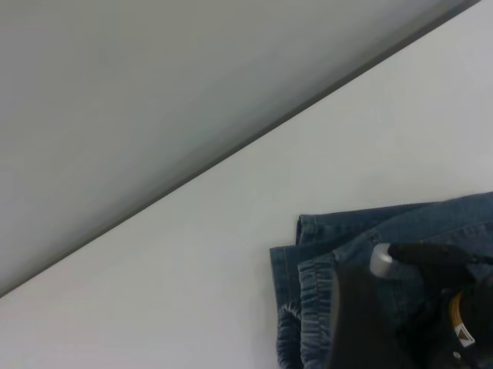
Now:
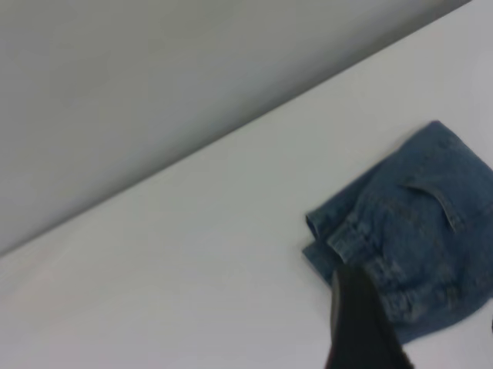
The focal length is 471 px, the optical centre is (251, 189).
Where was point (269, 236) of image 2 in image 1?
[216, 323]
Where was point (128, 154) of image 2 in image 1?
[27, 219]
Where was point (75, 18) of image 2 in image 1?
out of view
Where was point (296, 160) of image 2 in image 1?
[248, 219]
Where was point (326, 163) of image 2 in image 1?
[285, 224]
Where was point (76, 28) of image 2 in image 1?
out of view
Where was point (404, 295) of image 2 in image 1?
out of view
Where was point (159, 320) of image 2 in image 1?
out of view
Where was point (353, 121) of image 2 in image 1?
[316, 170]
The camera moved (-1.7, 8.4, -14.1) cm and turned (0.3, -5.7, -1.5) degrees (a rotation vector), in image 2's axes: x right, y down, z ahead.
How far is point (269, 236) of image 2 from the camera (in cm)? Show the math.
In image 1: (216, 323)
Lens distortion: small
With the camera's turn undone = (216, 323) rotated by (-0.3, 5.7, 1.5) degrees = (259, 325)
Disparity in y = 325 - 236 = 89 px
Pixels from centre = 325 - 189 = 136 px
Depth = (focal length * move down - pixels from centre * move ahead) / disparity = (471 * 8.4 - 136 * (-14.1)) / 89 = (3956.4 - (-1917.6)) / 89 = 5874 / 89 = 66.0 cm
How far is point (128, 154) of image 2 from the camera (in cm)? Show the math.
In image 1: (27, 219)
Lens distortion: small
With the camera's turn undone = (27, 219) rotated by (-0.3, 5.7, 1.5) degrees = (81, 215)
Disparity in y = 215 - 154 = 61 px
Pixels from centre = 215 - 189 = 26 px
Depth = (focal length * move down - pixels from centre * move ahead) / disparity = (471 * 8.4 - 26 * (-14.1)) / 61 = (3956.4 - (-366.6)) / 61 = 4323 / 61 = 70.9 cm
